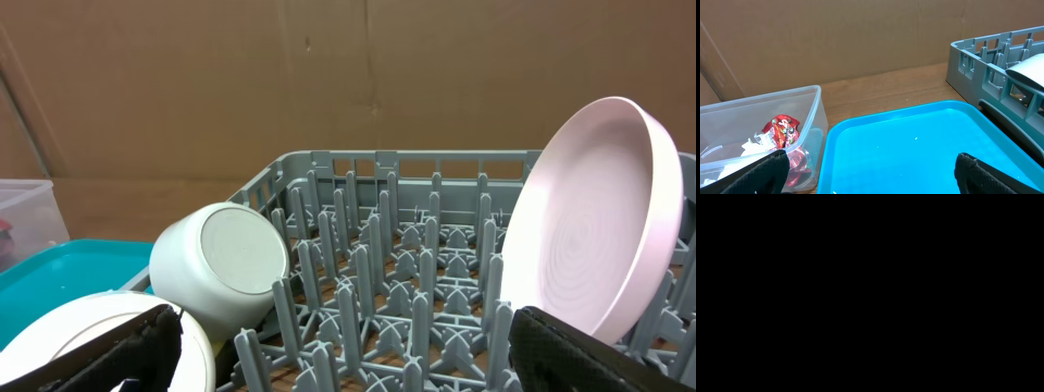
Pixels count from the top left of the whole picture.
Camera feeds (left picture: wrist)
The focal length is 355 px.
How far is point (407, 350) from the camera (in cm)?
28.5
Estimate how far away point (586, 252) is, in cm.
23.8
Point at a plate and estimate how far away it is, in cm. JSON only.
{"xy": [592, 229], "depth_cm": 24.0}
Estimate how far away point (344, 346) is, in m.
0.273
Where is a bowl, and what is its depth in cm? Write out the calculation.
Position in the image: (216, 267)
Edges: (177, 223), (267, 313)
Apparent span = sqrt((267 - 177)**2 + (313 - 223)**2) = 127 px
Physical span ~ 10.3 cm
Distance from the camera = focal length * physical span / apparent span = 355 * 10.3 / 127 = 28.8 cm
